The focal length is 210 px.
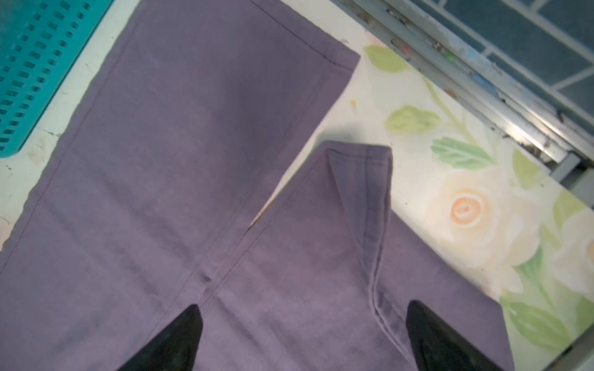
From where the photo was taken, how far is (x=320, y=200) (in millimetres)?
192

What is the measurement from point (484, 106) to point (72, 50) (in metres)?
0.42

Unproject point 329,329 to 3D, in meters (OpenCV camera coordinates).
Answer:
(0.026, 0.115, 0.188)

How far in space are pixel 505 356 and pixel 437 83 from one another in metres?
0.21

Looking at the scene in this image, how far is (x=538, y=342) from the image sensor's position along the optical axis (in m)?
0.16

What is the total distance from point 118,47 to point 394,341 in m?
0.39

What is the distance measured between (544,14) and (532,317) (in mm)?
219

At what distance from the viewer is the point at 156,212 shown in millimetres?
219

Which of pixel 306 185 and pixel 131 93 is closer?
pixel 306 185

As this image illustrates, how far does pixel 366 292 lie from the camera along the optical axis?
0.18 m

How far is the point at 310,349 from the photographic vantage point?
0.625 ft

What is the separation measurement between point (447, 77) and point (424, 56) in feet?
0.09

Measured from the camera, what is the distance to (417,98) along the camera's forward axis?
180mm

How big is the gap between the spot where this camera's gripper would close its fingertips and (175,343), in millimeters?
48

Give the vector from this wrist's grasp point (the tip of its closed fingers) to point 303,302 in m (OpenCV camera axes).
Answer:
(0.004, 0.044, 0.098)

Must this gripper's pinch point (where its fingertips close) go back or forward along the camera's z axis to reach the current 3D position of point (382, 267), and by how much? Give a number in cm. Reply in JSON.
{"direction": "forward", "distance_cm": 8.6}

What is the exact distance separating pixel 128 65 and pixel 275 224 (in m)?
0.23

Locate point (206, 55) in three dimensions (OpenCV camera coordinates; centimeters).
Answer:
(-9.6, -13.0, 21.2)

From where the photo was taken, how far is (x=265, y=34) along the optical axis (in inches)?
7.95

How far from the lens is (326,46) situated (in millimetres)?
192

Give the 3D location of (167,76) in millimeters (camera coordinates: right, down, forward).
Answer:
(-140, -113, 219)

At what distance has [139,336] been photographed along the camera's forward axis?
21.9 cm

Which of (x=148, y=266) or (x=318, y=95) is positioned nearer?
(x=318, y=95)

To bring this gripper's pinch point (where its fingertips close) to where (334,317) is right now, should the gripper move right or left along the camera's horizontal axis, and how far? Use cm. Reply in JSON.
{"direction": "right", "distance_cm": 3.1}
